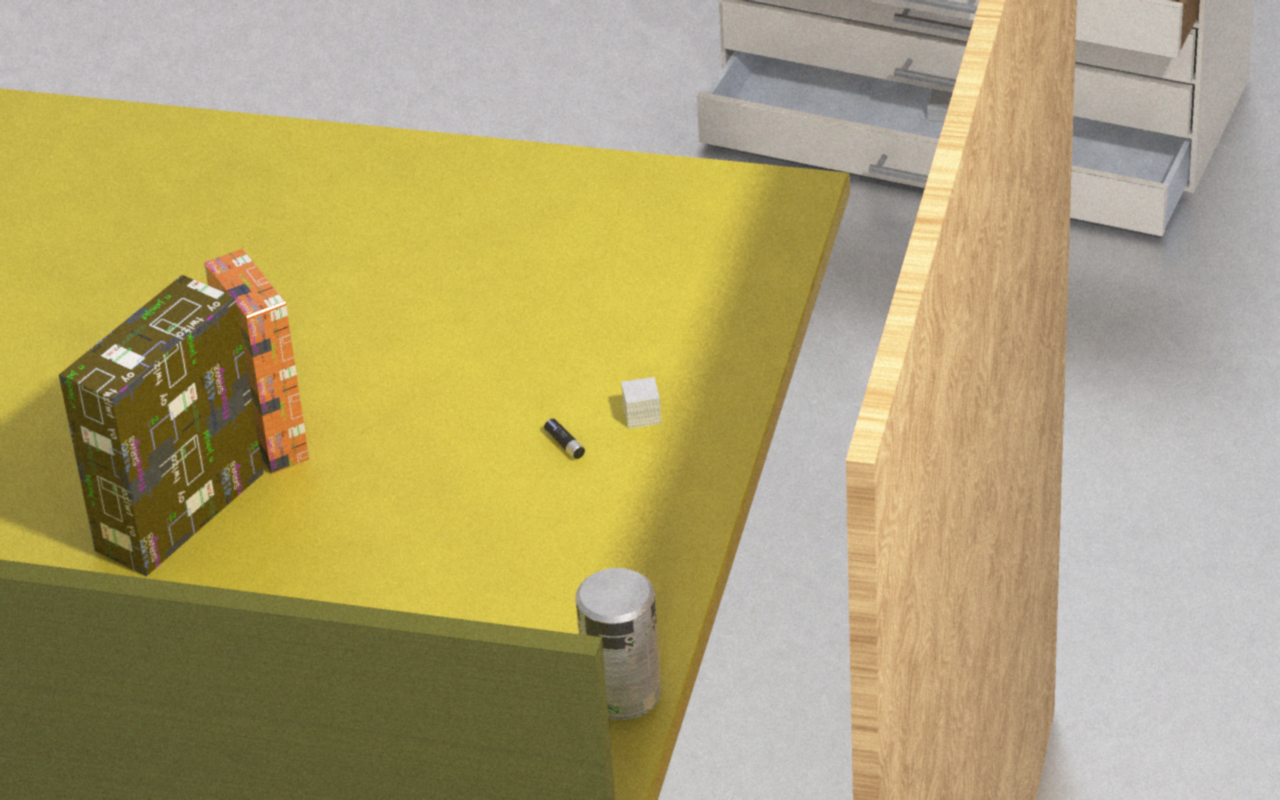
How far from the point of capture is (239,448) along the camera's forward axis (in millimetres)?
3250

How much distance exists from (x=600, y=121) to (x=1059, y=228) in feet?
5.06

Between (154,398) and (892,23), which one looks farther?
(892,23)

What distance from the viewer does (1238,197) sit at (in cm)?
474.6

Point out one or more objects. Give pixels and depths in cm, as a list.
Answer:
- cube [641, 402]: 330.1 cm
- can [625, 638]: 296.5 cm

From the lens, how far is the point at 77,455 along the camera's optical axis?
3151 mm

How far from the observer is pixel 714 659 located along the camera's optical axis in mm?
4135

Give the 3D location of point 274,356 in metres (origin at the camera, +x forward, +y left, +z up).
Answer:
(3.217, 0.328, 0.039)

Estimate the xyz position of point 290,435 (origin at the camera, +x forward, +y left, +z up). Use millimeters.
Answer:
(3280, 320, -33)

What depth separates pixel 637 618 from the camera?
9.700 ft

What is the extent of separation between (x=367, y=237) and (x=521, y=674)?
971mm

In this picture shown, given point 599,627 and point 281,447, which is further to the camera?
point 281,447

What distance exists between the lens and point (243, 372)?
3213 millimetres

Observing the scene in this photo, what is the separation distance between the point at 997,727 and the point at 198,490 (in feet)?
2.67

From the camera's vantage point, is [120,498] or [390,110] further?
[390,110]

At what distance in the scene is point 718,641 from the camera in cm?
415.7

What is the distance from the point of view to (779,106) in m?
4.94

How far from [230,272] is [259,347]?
7.7 cm
